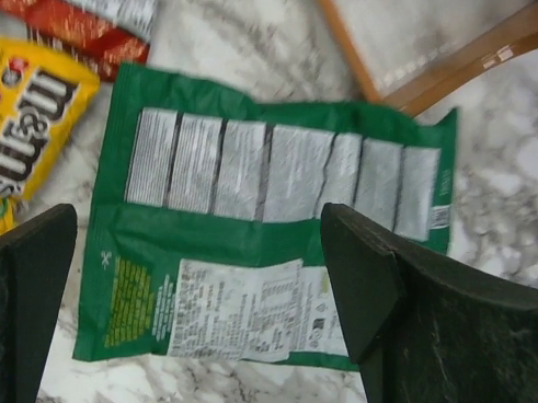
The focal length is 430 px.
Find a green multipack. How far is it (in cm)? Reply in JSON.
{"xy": [217, 180], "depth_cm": 27.3}
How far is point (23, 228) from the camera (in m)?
0.12
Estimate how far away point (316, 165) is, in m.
0.29
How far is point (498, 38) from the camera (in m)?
0.30
